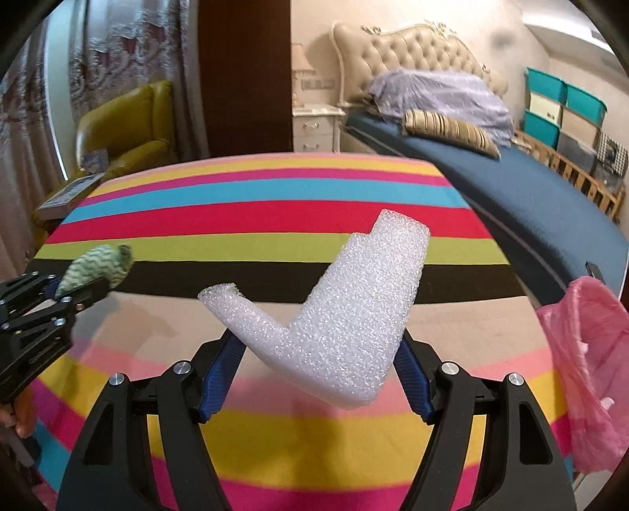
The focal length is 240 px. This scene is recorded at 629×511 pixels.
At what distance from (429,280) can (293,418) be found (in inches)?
5.90

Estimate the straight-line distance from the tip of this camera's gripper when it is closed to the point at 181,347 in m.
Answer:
0.102

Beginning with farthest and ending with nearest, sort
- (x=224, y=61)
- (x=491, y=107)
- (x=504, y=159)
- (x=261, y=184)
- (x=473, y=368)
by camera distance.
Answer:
(x=491, y=107)
(x=504, y=159)
(x=224, y=61)
(x=261, y=184)
(x=473, y=368)

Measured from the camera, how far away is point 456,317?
0.534 ft

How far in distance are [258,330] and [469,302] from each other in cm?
17.5

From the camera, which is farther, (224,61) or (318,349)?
(224,61)

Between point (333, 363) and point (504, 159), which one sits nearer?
point (333, 363)

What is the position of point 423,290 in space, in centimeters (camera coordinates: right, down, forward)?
(8.6, 2.5, 18.3)

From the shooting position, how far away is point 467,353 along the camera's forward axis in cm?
14.0

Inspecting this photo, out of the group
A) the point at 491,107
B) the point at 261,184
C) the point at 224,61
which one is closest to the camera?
the point at 261,184

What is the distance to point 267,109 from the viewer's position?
60.2 centimetres

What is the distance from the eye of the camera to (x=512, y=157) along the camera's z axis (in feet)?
3.597

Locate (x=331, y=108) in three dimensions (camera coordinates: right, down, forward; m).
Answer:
(0.097, -1.059, 1.458)

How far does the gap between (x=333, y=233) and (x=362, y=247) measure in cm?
14.0

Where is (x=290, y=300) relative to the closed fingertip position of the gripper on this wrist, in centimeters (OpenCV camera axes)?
(-2.1, -0.6, 4.9)

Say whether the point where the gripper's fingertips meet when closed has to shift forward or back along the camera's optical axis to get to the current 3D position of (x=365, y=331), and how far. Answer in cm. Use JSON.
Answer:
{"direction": "back", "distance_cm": 5.1}

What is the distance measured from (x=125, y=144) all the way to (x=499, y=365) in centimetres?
179.2

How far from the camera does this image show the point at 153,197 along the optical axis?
1.045ft

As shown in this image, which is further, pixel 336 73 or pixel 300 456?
pixel 336 73

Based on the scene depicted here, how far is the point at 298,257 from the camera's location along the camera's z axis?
0.212m

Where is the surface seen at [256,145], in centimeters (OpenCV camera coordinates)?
(-18.6, -35.0, 66.9)

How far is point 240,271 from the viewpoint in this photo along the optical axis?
19.8 cm

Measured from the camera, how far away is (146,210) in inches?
11.30

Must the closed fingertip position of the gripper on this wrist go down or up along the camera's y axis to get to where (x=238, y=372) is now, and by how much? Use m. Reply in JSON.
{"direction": "down", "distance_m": 0.034}

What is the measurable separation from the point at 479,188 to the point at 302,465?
2.985 ft

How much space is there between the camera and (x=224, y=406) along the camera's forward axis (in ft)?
0.384

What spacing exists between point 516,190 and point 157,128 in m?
1.902
